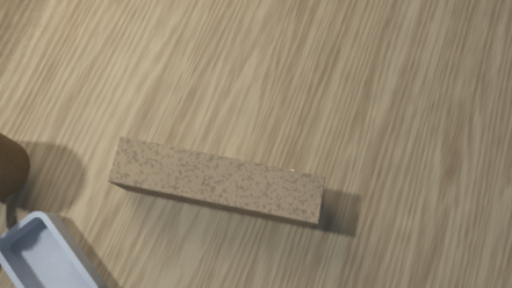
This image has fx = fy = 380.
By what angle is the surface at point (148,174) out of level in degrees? 0
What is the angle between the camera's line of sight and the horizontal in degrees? 75
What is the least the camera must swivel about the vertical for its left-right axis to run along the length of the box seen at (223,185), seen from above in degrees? 11
